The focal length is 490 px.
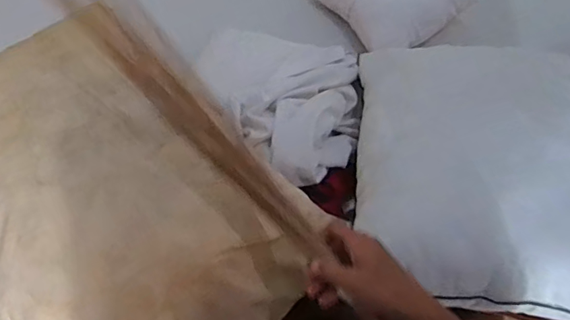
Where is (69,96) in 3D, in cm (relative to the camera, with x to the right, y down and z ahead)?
(-28.5, -8.4, 64.6)

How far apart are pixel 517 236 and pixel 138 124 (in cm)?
48.2

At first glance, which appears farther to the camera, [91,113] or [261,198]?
[91,113]

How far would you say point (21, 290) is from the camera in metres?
0.539

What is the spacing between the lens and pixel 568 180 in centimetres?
62.7

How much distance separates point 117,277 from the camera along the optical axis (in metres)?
0.538

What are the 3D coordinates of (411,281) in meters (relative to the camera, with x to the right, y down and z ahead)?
(0.115, 0.111, 0.452)

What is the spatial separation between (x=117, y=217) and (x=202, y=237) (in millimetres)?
100

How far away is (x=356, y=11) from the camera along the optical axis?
1.052 meters

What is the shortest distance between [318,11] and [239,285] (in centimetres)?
74.3

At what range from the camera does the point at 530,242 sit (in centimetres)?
56.8

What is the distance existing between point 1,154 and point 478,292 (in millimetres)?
597

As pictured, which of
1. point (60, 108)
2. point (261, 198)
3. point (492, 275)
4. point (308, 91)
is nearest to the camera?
point (261, 198)

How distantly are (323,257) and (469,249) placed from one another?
19.3 cm

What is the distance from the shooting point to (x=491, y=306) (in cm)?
58.6

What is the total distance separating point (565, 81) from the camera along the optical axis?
2.616 feet

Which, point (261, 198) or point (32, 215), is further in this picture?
point (32, 215)

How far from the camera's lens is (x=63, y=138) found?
1.983 ft

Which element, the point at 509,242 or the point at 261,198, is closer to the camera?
the point at 261,198

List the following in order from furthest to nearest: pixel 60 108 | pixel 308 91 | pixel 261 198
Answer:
1. pixel 308 91
2. pixel 60 108
3. pixel 261 198

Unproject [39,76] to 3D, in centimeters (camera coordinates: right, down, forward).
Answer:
(-34.2, -11.6, 67.9)

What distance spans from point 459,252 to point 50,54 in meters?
0.622

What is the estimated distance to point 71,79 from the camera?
2.196 feet
